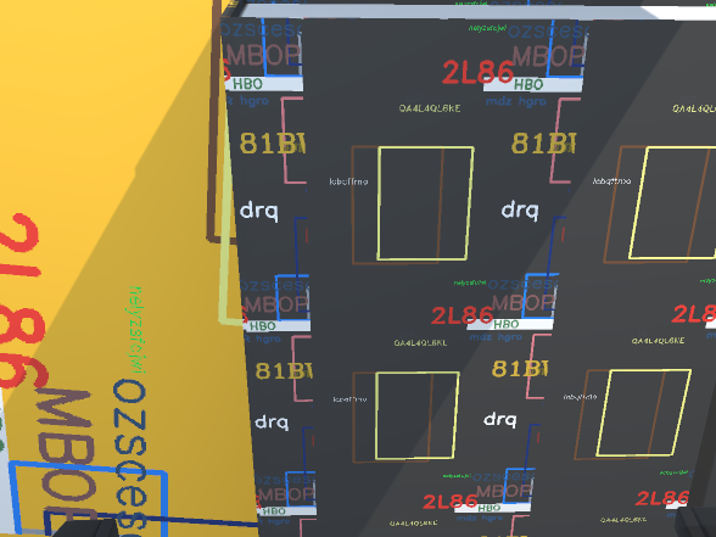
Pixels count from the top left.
Can you tell if the book at (488,267) is more than 19 in away from the camera? True or false?

False

How far away does the spot at pixel (296,35) sit from the point where this was shot? A rough figure will do.

Roughly 7 in.

delta depth the spot at pixel (613,526) vs the spot at pixel (676,199)? A rough figure will do.

2 in behind.

